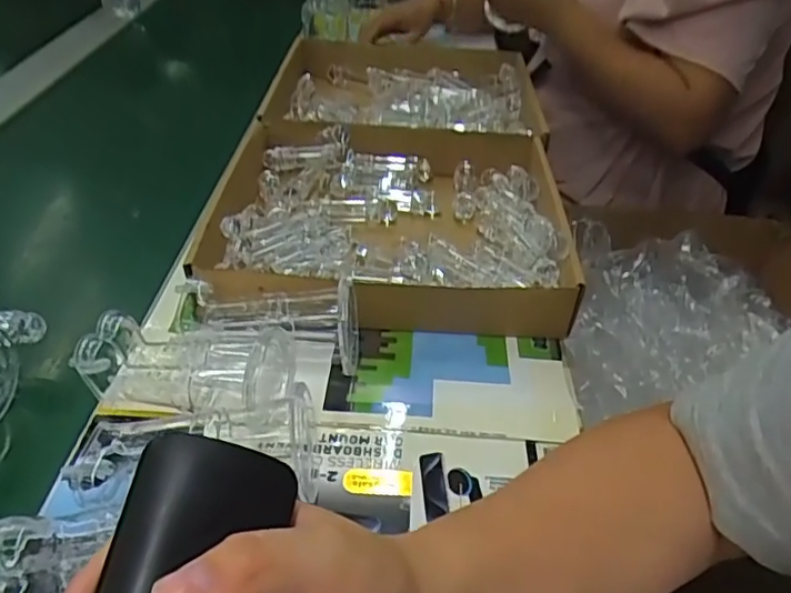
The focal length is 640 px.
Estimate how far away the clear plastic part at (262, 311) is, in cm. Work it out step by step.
Edge pixels: (175, 317), (358, 327)
Real size ≈ 13.4 cm
Apparent size = √((358 - 175)² + (327 - 317)²) = 183 px
Distance from the camera = focal length · real size / apparent size = 640 · 13.4 / 183 = 46.9 cm
